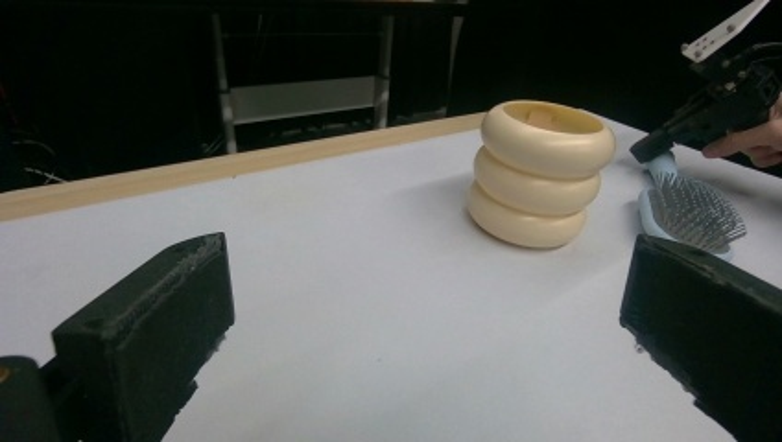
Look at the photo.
Prompt: How wide is the cream holder, so I know how far to open the claw?
1: 30 mm 2: 97 mm 3: 54 mm
Response: 2

Prompt: Distance from the cream holder at (545, 153) to the brush at (690, 216)?
1: 298 mm 2: 510 mm 3: 174 mm
Response: 3

Prompt: Please identify which of the cream holder and the brush at (690, 216) is nearest the camera.
1: the brush 2: the cream holder
Response: 2

